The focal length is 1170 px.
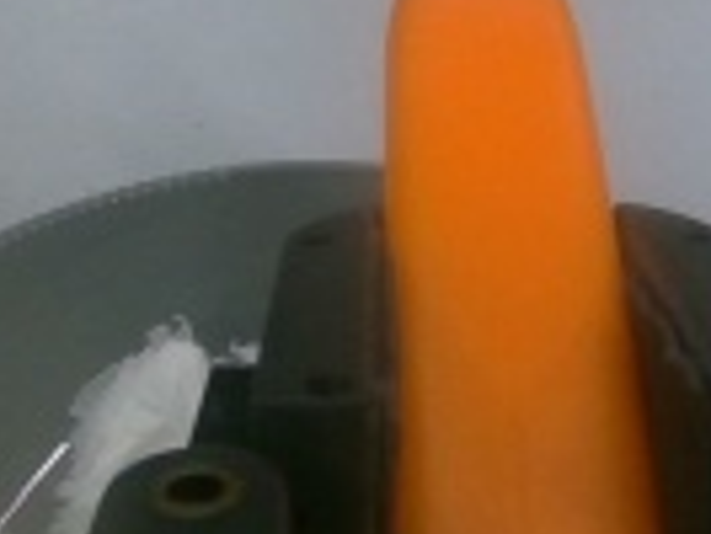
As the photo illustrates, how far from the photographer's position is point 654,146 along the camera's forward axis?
0.830 feet

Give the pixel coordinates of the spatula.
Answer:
(494, 130)

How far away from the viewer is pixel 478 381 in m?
0.094

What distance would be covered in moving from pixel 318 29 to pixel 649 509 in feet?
0.710

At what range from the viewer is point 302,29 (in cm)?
28.8

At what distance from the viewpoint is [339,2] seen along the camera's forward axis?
0.294 metres

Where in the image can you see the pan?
(66, 291)

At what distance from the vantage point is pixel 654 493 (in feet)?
0.290

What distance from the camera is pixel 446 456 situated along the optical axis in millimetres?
90

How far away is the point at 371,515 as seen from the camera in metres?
0.079

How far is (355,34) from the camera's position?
0.935 ft

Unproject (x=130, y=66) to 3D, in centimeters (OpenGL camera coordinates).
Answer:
(-5.5, 4.9, -28.6)

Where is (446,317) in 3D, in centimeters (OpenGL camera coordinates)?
(0.8, -0.4, -10.0)

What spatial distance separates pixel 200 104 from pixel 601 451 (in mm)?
200
